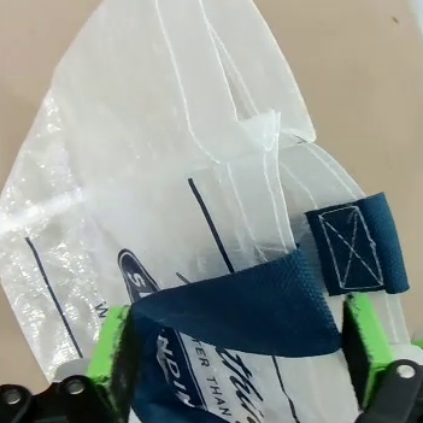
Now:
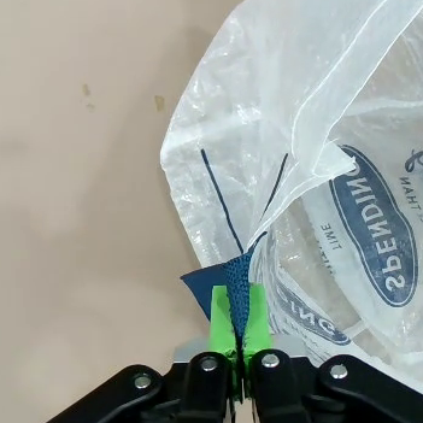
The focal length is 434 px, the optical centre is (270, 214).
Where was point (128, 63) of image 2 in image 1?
out of view
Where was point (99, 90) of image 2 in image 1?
out of view
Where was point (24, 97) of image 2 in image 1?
out of view
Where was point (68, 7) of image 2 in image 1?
out of view
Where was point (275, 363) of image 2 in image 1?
on the gripper
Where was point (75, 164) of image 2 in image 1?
out of view
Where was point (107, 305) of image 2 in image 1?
out of view
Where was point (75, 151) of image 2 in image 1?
out of view
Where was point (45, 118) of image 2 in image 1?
out of view
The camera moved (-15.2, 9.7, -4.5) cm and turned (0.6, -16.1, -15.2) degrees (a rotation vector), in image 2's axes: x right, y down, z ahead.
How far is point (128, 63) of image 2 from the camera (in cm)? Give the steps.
Same point in image 1: out of view, so can't triangulate
Estimated depth ~ 32.6 cm
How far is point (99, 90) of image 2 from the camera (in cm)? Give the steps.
Same point in image 1: out of view, so can't triangulate
Estimated depth ~ 31.9 cm
